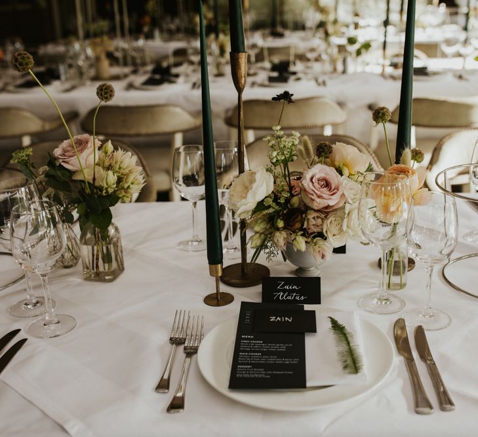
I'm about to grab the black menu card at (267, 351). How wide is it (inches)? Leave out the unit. 3.8
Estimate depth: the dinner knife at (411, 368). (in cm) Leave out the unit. 114.1
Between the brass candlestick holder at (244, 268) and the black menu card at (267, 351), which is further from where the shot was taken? brass candlestick holder
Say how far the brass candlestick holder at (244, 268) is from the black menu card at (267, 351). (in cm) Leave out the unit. 28.1
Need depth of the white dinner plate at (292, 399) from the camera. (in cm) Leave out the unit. 107.7
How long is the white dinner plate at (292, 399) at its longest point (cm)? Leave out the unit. 24.9
